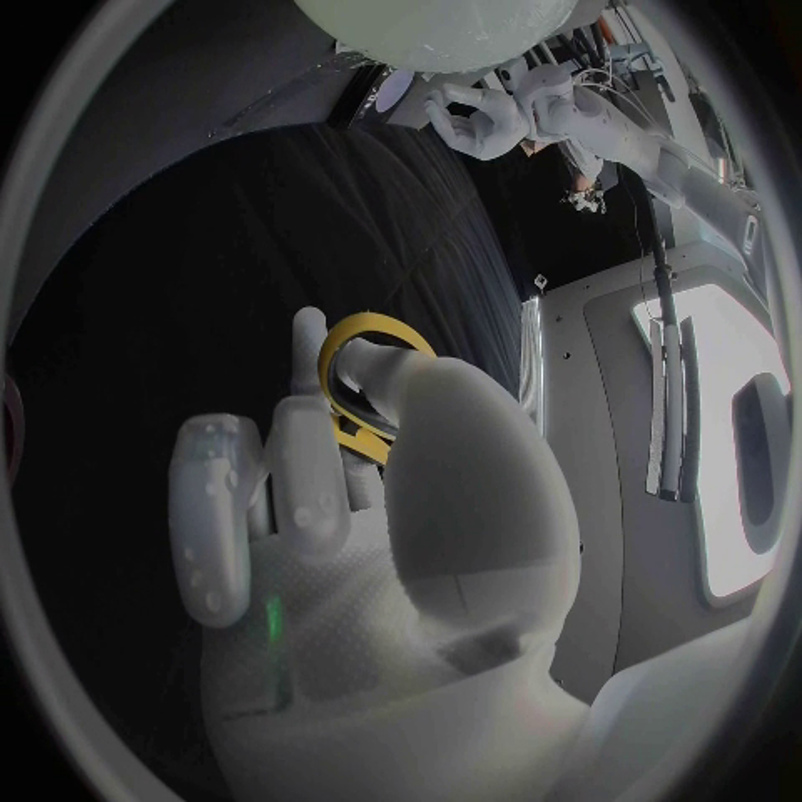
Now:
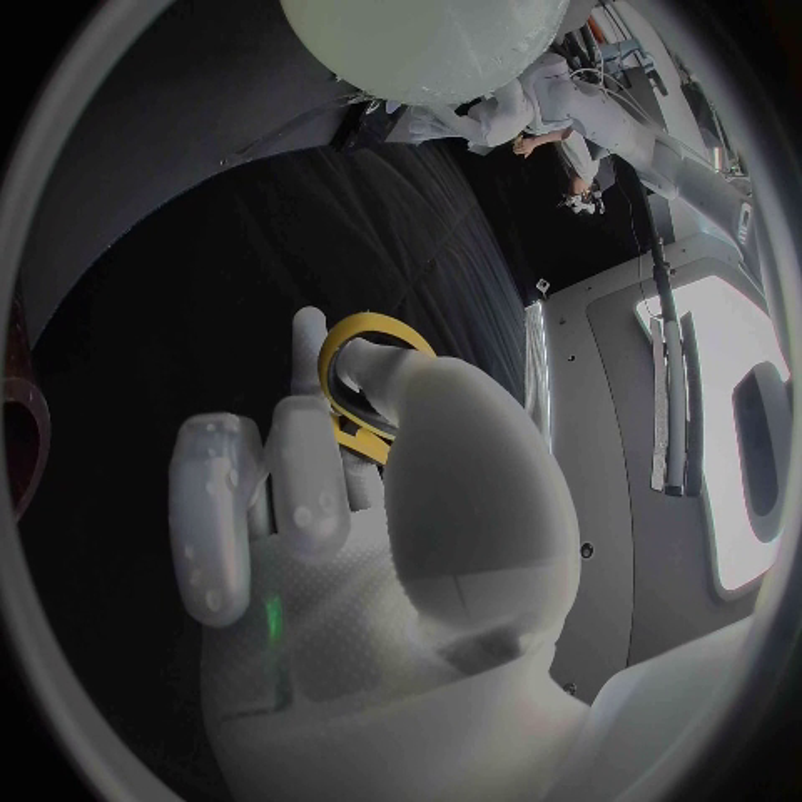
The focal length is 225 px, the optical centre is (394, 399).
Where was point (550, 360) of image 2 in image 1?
[545, 357]
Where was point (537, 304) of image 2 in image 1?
[534, 300]
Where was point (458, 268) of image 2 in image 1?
[456, 259]
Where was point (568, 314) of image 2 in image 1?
[565, 312]
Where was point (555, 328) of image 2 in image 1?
[551, 325]
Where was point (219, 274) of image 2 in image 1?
[207, 257]
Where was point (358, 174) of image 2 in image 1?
[356, 158]
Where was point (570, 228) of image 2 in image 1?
[572, 224]
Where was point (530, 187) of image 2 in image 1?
[532, 183]
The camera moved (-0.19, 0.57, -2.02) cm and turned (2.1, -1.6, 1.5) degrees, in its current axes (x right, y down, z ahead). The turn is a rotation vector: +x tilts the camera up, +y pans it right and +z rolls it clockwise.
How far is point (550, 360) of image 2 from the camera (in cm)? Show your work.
In image 1: (545, 357)
Lens distortion: too large to triangulate
Estimated depth ≈ 176.8 cm
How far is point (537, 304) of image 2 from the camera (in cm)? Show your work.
In image 1: (534, 300)
Lens distortion: too large to triangulate
Estimated depth ≈ 229.6 cm
